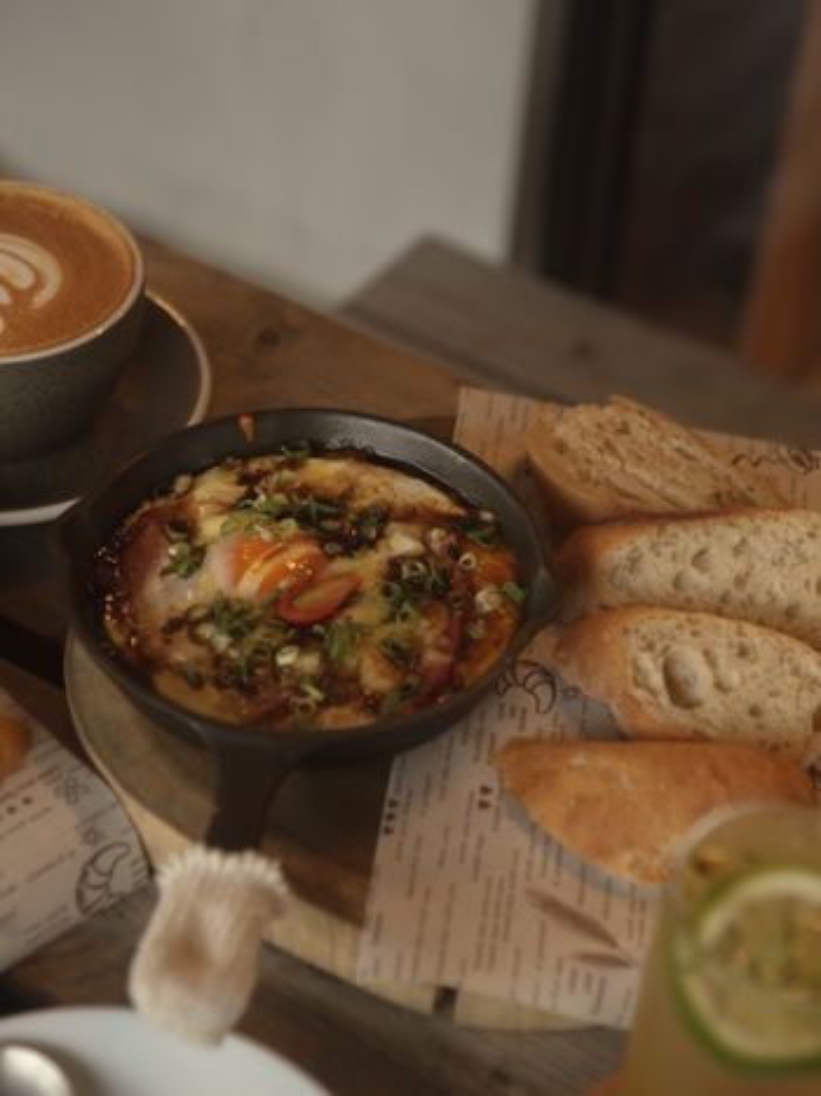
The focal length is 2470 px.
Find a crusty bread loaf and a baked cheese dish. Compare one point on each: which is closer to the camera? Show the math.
Crusty bread loaf: at (634, 465), depth ~ 91.4 cm
Baked cheese dish: at (308, 590), depth ~ 81.4 cm
Compare the depths: 81.4 < 91.4
Closer to the camera: baked cheese dish
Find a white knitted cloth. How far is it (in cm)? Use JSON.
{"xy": [205, 939], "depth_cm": 68.8}
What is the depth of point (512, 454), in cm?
92.8
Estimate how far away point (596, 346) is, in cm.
124.6
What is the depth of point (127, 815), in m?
0.797
